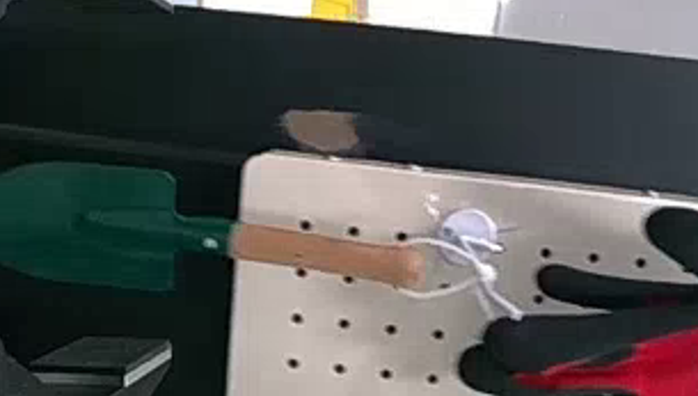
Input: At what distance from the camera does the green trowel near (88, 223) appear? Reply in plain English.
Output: Depth: 0.26 meters.
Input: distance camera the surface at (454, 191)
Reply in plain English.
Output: 0.29 meters or so.
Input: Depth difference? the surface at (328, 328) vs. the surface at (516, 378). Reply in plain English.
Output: Depth difference is 0.10 meters.
